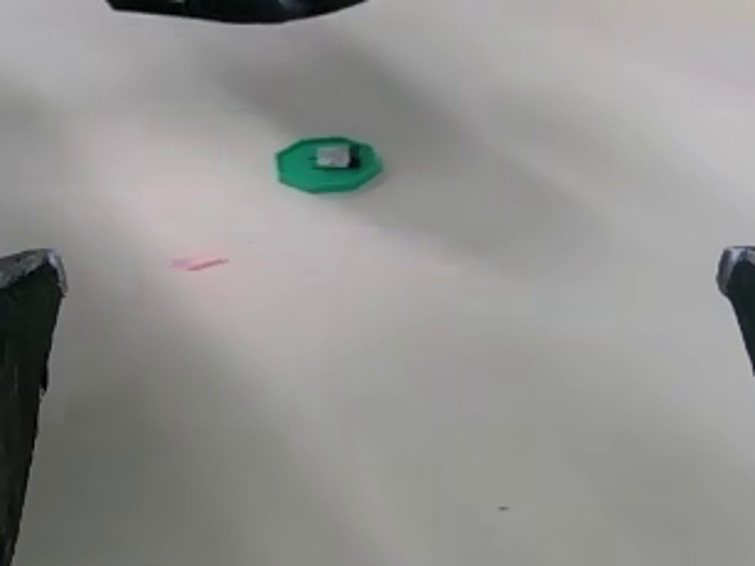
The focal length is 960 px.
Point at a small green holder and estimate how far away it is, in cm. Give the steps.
Pixel: (303, 171)
Endpoints: (279, 166), (382, 166)
Size in pixels = 382 - 279 = 103 px
Physical size ≈ 4.6 cm
Depth = focal length * physical size / size in pixels = 960 * 4.6 / 103 = 42.9 cm
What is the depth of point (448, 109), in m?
0.474
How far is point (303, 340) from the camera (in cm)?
32.5
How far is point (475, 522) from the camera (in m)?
0.250
